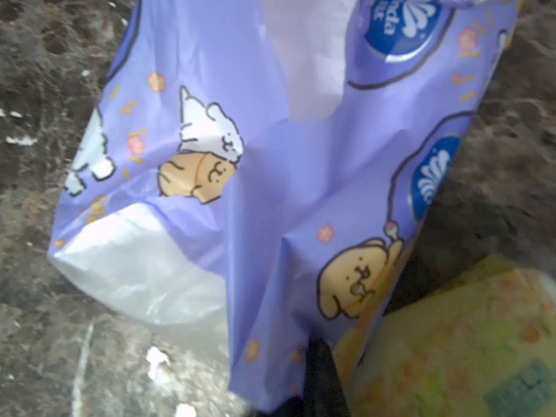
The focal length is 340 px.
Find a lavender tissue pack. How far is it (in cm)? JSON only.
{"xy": [293, 168], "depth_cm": 8.8}
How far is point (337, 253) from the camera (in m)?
0.084
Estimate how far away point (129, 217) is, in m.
0.093
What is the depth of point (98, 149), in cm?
10.4
